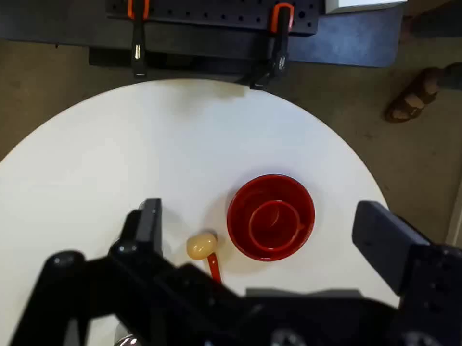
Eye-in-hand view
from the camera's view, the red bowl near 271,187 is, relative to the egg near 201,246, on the right.
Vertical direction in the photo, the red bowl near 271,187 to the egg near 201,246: down.
